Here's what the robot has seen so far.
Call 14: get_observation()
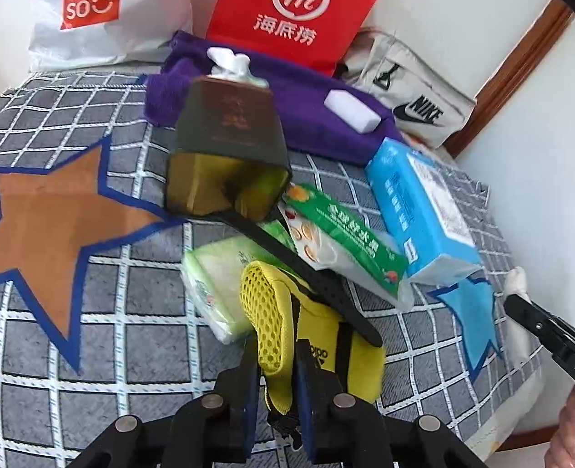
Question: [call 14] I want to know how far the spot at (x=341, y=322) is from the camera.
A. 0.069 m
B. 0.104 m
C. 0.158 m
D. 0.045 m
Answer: C.

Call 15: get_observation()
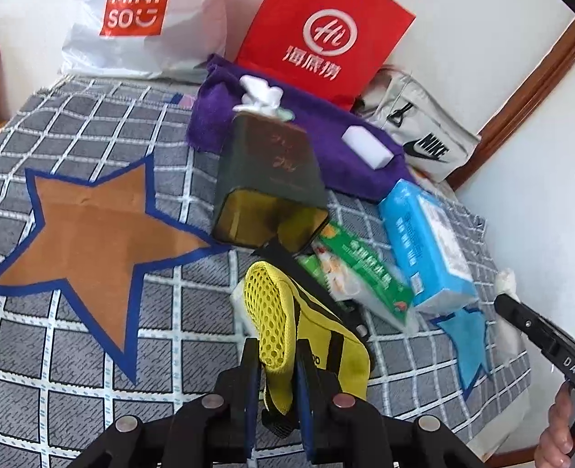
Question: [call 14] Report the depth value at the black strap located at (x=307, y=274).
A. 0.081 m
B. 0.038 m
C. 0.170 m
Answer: C.

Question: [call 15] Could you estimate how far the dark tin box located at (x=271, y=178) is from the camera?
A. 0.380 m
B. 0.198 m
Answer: B.

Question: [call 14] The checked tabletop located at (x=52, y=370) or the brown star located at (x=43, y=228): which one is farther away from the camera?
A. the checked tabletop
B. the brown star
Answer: B.

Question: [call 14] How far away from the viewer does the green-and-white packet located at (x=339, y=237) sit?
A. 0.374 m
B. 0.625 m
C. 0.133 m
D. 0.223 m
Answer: D.

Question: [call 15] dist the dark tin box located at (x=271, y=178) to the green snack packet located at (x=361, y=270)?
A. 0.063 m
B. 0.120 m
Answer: B.

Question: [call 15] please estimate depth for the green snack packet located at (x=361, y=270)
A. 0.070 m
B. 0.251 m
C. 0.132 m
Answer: B.

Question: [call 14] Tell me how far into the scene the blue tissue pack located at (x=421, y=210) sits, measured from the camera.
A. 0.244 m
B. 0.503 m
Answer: A.

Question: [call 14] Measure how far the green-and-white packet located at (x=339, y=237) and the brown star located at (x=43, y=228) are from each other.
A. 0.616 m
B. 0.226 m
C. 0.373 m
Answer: B.

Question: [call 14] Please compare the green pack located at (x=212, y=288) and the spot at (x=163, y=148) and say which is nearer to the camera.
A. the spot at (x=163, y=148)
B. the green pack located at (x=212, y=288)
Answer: B.

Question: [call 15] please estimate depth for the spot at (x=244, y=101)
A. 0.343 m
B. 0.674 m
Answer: A.

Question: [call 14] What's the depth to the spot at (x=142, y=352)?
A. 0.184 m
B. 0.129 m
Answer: B.

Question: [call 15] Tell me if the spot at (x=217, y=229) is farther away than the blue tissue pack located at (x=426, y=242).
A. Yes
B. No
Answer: B.

